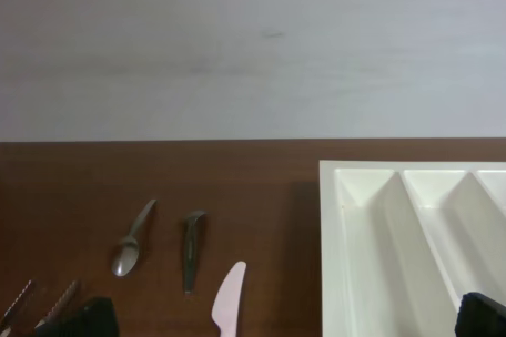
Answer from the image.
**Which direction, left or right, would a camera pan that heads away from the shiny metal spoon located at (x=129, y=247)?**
right

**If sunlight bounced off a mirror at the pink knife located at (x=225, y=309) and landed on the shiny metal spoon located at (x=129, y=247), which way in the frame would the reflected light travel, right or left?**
left

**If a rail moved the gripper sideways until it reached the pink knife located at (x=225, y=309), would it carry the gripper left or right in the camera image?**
left

